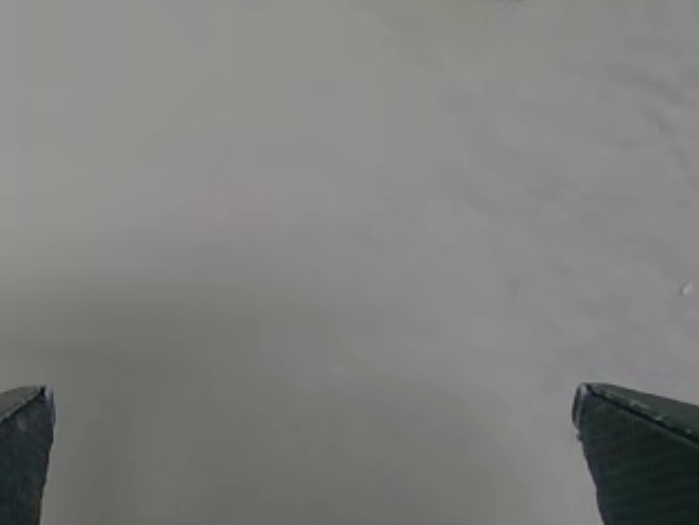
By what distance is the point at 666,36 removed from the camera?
0.207m

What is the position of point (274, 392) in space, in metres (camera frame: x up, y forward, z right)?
(-0.023, 0.151, -0.013)

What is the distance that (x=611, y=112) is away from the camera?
0.195 metres

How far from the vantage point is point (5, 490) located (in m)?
0.082

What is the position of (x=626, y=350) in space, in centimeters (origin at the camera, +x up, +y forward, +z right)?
(-1.6, 16.1, 4.8)

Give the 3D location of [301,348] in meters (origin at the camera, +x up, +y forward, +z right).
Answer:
(-0.015, 0.157, -0.009)

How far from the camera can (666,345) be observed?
163mm

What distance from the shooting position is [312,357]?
0.156 m

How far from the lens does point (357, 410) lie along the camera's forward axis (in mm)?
149

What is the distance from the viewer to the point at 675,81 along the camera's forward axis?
0.655 ft

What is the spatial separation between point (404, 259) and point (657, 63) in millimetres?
76

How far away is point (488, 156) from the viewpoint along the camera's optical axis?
18.8cm

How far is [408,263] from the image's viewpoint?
171 millimetres
